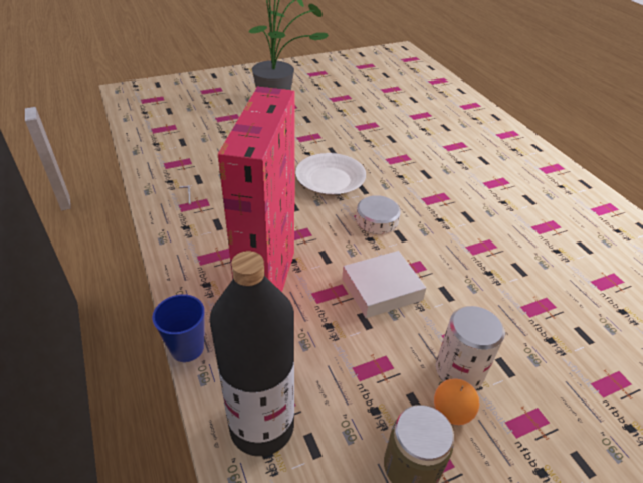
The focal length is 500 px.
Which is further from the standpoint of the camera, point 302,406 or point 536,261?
point 536,261

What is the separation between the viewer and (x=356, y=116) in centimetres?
131.0

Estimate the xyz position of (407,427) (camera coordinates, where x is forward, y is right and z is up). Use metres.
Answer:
(0.586, 0.100, -0.215)

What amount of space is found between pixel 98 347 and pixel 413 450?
1440 mm

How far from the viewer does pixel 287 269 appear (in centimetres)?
88.1

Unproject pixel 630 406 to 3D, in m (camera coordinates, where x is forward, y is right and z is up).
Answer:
(0.725, 0.444, -0.236)

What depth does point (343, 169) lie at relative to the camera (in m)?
1.122

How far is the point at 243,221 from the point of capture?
656mm

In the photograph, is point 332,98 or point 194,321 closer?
point 194,321

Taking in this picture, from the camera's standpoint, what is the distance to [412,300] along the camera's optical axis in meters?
0.843

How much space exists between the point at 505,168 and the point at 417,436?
0.766m

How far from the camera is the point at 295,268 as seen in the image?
2.958 feet

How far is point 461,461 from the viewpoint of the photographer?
0.657m

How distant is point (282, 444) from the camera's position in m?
0.655

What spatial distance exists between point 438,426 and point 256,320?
263 mm

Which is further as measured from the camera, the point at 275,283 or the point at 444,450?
the point at 275,283

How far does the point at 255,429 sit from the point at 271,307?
0.194 metres
